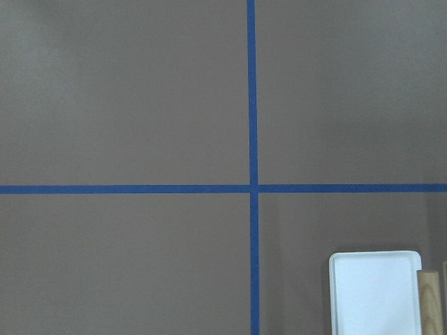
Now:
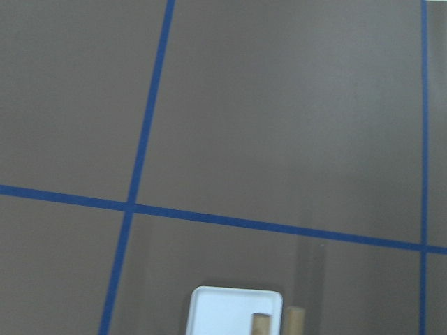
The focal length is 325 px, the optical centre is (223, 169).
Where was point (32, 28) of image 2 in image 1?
[136, 40]
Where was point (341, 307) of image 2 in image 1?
out of view
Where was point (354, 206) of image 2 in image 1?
out of view
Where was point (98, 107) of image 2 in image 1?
[208, 100]
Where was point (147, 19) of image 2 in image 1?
[233, 6]
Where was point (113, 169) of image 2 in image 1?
[232, 156]
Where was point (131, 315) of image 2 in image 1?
[276, 286]
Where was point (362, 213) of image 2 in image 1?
out of view
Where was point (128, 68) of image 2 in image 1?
[226, 57]
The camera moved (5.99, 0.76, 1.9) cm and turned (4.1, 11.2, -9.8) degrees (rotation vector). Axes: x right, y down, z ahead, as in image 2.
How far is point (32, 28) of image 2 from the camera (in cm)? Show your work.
Match in image 1: (136, 40)
Lens distortion: small
Corrected for the turn = (136, 40) rotated by (-4.1, -11.2, 9.8) degrees = (90, 40)
Shift in x = 90 - 32 = 58 px
Pixels from centre = 90 - 223 = -133 px
Depth = (focal length * move right - pixels from centre * move ahead) / shift = (325 * 5.99 - (-133) * 1.9) / 58 = (1946.75 - (-252.7)) / 58 = 2199.45 / 58 = 37.9 cm
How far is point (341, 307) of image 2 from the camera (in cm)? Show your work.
Match in image 1: out of view, so can't triangulate
Depth ~ 40.7 cm
